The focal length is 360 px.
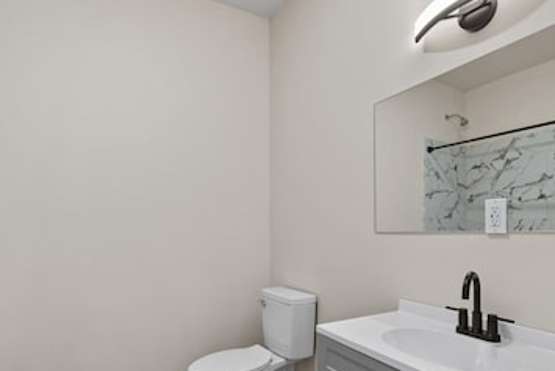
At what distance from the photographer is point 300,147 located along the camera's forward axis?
2.30m

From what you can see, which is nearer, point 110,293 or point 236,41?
point 110,293

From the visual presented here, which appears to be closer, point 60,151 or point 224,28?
point 60,151

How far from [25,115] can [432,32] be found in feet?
6.68

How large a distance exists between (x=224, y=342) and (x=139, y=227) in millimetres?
938

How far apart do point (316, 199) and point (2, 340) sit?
182cm

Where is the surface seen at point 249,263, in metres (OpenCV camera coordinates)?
(-0.18, 0.57, 2.52)

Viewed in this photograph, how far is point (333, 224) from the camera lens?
198cm

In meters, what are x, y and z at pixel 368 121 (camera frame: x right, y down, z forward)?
(0.46, -0.30, 1.80)

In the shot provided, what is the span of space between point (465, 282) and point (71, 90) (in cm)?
220

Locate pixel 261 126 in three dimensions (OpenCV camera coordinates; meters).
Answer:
(-0.09, -0.40, 2.67)

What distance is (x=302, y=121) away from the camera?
2.31m

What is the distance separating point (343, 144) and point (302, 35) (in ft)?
2.76

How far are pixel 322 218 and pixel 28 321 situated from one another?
1.67 metres

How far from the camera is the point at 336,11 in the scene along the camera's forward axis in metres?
2.07

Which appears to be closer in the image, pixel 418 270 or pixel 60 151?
pixel 418 270

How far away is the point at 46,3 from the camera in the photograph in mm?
2171

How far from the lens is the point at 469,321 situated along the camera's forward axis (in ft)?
4.05

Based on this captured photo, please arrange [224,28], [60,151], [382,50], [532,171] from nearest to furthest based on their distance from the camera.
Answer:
1. [532,171]
2. [382,50]
3. [60,151]
4. [224,28]

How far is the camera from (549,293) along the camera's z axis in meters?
1.03

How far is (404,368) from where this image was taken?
0.93 metres

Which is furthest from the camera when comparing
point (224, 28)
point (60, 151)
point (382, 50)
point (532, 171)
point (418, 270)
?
point (224, 28)

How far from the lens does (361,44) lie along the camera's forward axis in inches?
74.1
